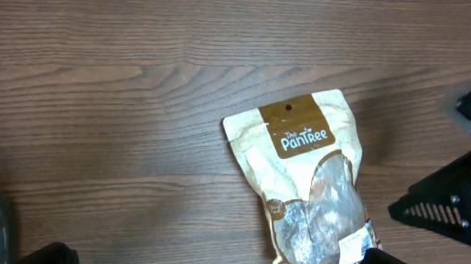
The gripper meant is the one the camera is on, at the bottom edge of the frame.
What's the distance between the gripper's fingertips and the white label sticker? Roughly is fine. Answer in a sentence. The white label sticker is 10 inches away.
